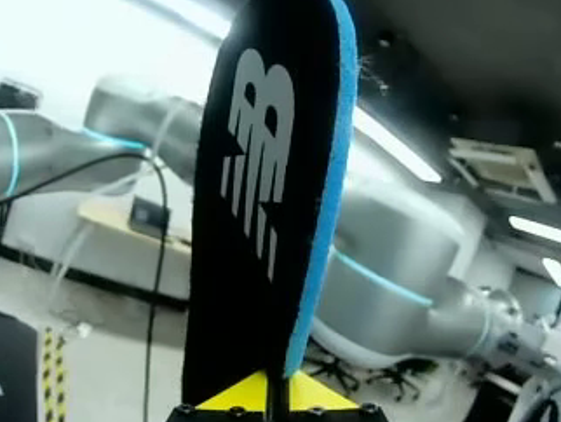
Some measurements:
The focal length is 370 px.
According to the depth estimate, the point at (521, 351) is 48 cm from the camera.
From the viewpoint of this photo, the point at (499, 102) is 323 cm away.
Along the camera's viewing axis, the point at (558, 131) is 298 cm out.
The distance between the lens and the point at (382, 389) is 338 cm.
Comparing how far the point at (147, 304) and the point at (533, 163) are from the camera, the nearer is the point at (533, 163).
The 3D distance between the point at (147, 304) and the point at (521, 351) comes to 320 cm.
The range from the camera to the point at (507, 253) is 538 cm.
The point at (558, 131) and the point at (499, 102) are 73 cm apart.
